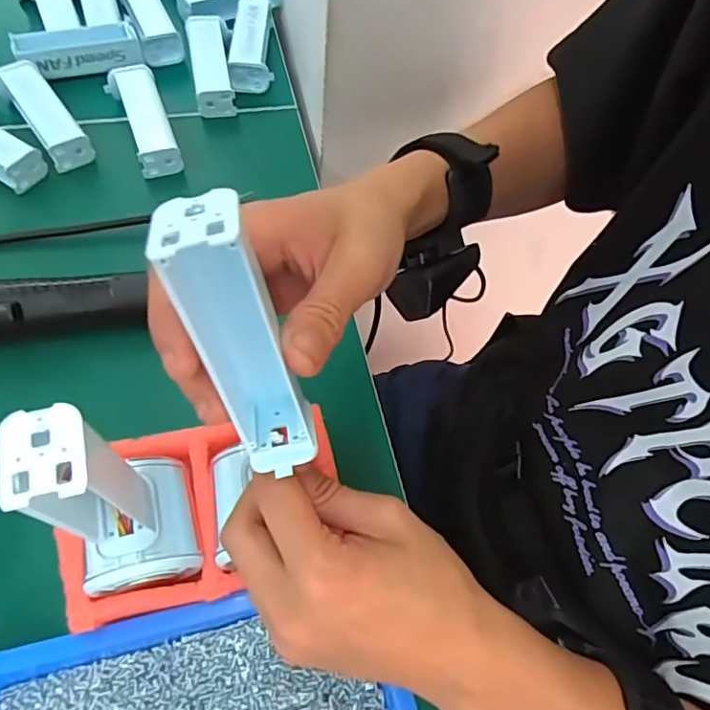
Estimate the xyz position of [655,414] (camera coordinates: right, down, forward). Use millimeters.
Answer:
(144, 29, 260)

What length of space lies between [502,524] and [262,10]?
1.701 feet

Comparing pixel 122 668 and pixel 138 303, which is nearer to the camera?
pixel 122 668

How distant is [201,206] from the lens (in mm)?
162

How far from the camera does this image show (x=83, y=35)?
0.489 meters

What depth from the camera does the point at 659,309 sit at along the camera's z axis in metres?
0.249

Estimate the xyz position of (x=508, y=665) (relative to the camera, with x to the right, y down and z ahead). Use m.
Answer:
(0.059, 0.120, 0.205)

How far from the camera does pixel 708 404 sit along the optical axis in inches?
9.32

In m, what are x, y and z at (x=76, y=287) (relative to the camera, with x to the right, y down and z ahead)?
(-0.182, -0.043, 0.356)

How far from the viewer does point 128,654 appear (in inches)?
10.97

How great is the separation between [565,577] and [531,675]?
12.7 centimetres

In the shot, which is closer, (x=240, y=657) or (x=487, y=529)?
(x=240, y=657)

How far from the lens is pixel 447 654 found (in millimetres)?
201

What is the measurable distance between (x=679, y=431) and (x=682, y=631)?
10.8cm

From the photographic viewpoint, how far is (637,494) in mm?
281

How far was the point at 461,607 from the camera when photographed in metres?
0.207

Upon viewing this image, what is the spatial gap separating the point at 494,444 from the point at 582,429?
105 millimetres

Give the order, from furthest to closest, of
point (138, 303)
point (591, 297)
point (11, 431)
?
point (138, 303), point (591, 297), point (11, 431)

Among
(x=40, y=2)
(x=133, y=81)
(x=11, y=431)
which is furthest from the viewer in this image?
(x=40, y=2)

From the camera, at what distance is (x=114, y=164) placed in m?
0.485

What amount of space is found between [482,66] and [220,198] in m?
0.377

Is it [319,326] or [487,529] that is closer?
[319,326]

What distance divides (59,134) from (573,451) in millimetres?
476
